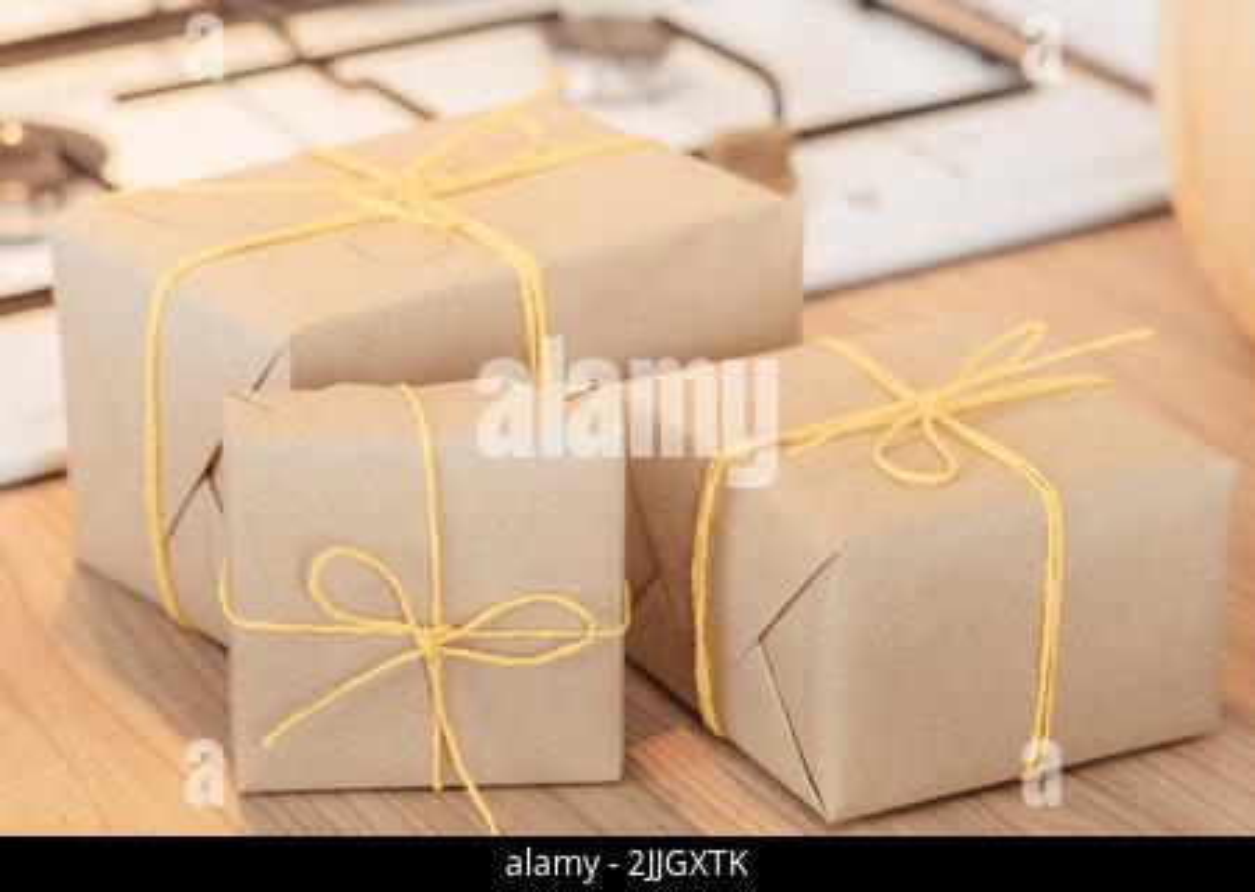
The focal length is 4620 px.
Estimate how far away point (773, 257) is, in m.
2.161
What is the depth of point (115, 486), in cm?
212.9
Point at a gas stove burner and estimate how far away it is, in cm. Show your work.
Location: (612, 57)
Endpoints: (548, 40), (659, 68)
Apparent size = √((659 − 548)² + (68 − 40)²) = 114 px
Actual size ≈ 6.5 cm
Depth = focal length × actual size / apparent size = 4620 × 6.5 / 114 = 263.4 cm
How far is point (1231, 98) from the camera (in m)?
2.250
